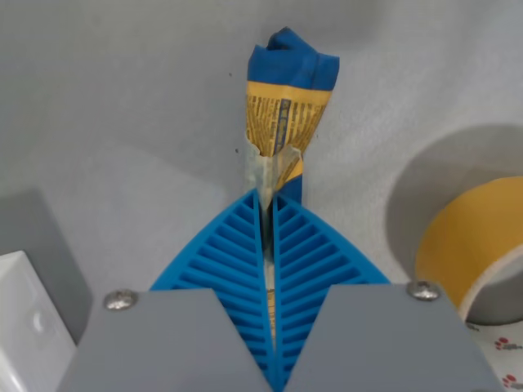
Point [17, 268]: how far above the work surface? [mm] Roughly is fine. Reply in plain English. It's 20 millimeters up.
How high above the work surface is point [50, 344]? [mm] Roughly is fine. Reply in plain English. Its height is 30 millimeters.
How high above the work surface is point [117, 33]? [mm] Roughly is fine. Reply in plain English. It's 0 millimeters up.
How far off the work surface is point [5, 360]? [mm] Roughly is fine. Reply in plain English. Its height is 52 millimeters.
